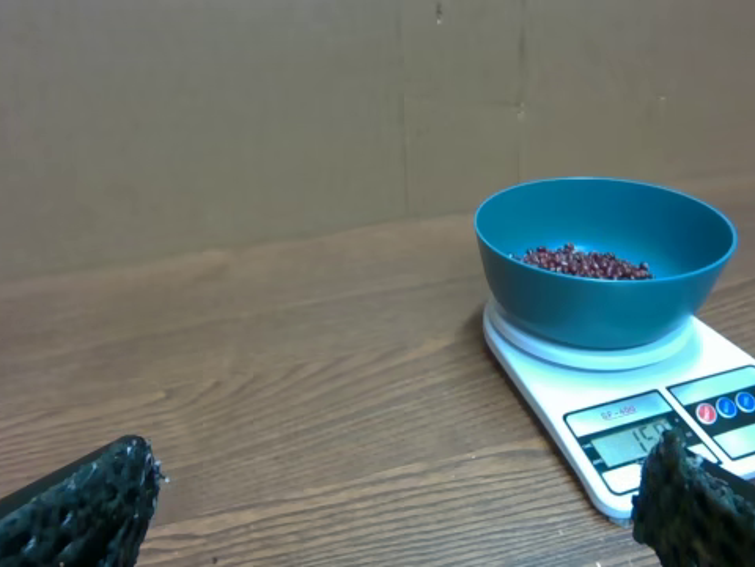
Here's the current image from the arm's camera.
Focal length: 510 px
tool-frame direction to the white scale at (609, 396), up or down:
Down
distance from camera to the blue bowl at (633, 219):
40.3 centimetres
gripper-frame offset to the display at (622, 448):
12.0 centimetres right, 13.4 centimetres down, 14.5 centimetres forward
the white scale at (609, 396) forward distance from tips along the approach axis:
18.2 centimetres
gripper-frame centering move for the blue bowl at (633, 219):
17.9 centimetres right, 5.8 centimetres down
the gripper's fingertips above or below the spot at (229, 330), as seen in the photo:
Below
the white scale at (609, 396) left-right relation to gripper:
Right
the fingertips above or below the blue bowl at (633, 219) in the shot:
Below
